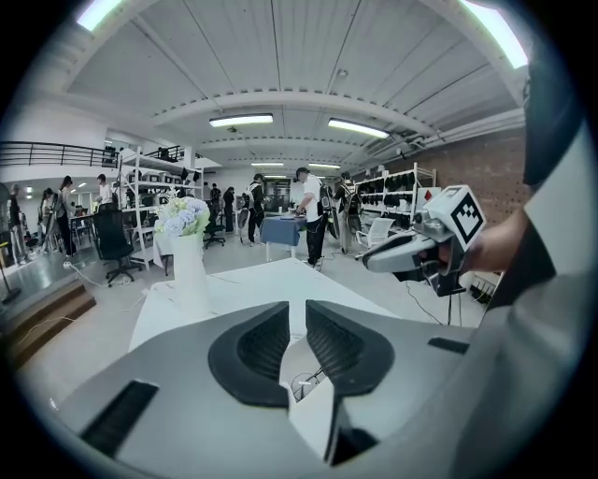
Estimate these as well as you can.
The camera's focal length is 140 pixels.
Pixel (251, 151) sits deeper in the scene than pixel (303, 120), by one hundred fifty-one centimetres.
Pixel (349, 258) sits deeper in the scene than pixel (311, 198), by eighty centimetres.
Pixel (283, 178) sits deeper in the scene than pixel (242, 120), by two hundred fifty-four centimetres.
The camera is separated from pixel (195, 309) by thirty-three centimetres.
Going straight from pixel (195, 309) to pixel (283, 178) covers four hundred sixty-eight centimetres.
